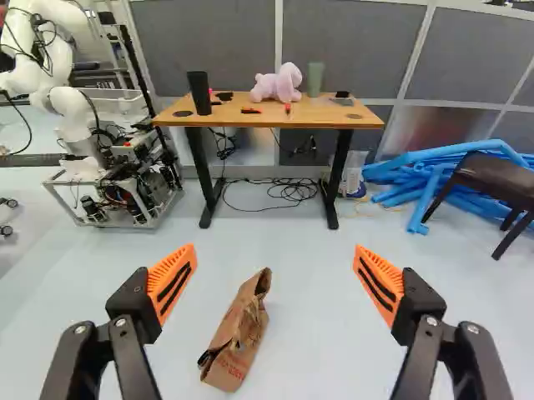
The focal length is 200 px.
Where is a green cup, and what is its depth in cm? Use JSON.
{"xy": [314, 80], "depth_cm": 116.4}
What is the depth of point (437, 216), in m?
1.40
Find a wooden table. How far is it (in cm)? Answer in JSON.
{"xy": [321, 118], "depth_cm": 92.0}
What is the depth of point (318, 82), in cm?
117.5
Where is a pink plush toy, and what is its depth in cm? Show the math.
Position in the image: (277, 83)
Edges: (256, 81), (301, 82)
Span in pixels = sqrt((301 - 256)**2 + (82 - 81)**2) = 45 px
True span ~ 24.4 cm
Distance = focal length * true span / span in pixels = 200 * 24.4 / 45 = 108.4 cm
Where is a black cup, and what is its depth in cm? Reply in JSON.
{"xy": [199, 92], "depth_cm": 81.2}
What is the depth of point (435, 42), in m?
1.12
